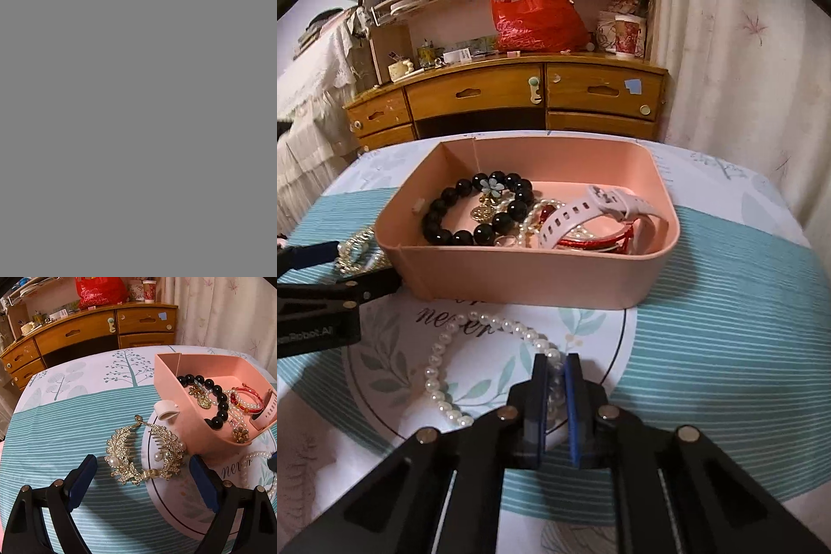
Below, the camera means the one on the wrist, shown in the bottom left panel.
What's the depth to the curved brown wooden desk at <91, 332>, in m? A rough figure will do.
approximately 0.58 meters
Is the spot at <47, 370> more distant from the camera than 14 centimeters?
yes
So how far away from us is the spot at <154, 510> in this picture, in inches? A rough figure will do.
approximately 4 inches
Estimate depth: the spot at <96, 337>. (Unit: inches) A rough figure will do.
approximately 24 inches
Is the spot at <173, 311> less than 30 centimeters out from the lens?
no
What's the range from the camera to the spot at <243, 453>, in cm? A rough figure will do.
approximately 11 centimeters
